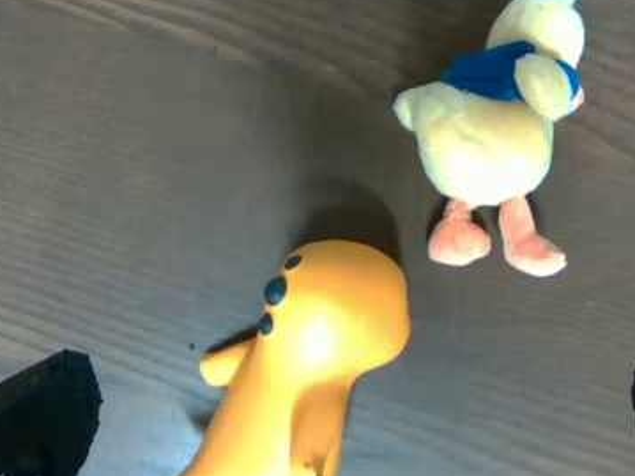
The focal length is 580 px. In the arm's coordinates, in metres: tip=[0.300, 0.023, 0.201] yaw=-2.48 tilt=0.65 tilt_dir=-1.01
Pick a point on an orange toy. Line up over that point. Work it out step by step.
Orange toy: at (333, 330)
Where the gripper would land: (329, 327)
Error right in the picture: about 0.002 m
Error up in the picture: about -0.001 m
Picture right, in the arm's axes = (cos(yaw), sin(yaw)) = (cos(-2.48), sin(-2.48)) = (-0.789, -0.614)
Picture up, in the arm's axes = (-sin(yaw), cos(yaw)) = (0.614, -0.789)
Move = error right * picture right + error up * picture up = 0.002 * (-0.789, -0.614) + (-0.001) * (0.614, -0.789) = (-0.002, 0.000) m
Target = tip + move = (0.300, 0.023) + (-0.002, 0.000) = (0.298, 0.023) m
Length of the move = sqrt((-0.002)^2 + 0.000^2) = 0.002 m
Lined up already (within 0.02 m)? 0.002 < 0.02, so yes
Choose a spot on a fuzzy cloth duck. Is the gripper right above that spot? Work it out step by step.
Fuzzy cloth duck: at (480, 115)
Where the gripper would land: (329, 327)
Error right in the picture: about 0.067 m
Error up in the picture: about 0.094 m
Picture right, in the arm's axes = (cos(yaw), sin(yaw)) = (cos(-2.48), sin(-2.48)) = (-0.789, -0.614)
Picture up, in the arm's axes = (-sin(yaw), cos(yaw)) = (0.614, -0.789)
Move = error right * picture right + error up * picture up = 0.067 * (-0.789, -0.614) + 0.094 * (0.614, -0.789) = (0.005, -0.115) m
Target = tip + move = (0.300, 0.023) + (0.005, -0.115) = (0.305, -0.092) m
Length of the move = sqrt(0.005^2 + (-0.115)^2) = 0.115 m
Lined up (within 0.02 m)? 0.115 >= 0.02, so no
